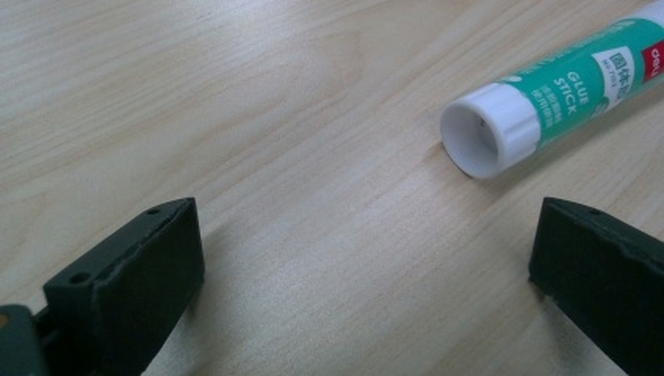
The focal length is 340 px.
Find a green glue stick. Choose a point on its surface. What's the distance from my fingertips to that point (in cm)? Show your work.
Where the fingertips would meet: pixel (361, 210), depth ≈ 11.4 cm
Green glue stick: pixel (516, 115), depth ≈ 9.4 cm
Forward = object depth − fingertip depth = 9.4 − 11.4 = -2.0 cm
Right of the fingertips ≈ 4.1 cm
Down from the fingertips ≈ -2.8 cm
Distance = √(forward² + right² + down²) = √((-2.0)² + 4.1² + (-2.8)²) = 5.4 cm
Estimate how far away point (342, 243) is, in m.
0.104
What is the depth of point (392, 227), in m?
0.106
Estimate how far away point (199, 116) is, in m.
0.126
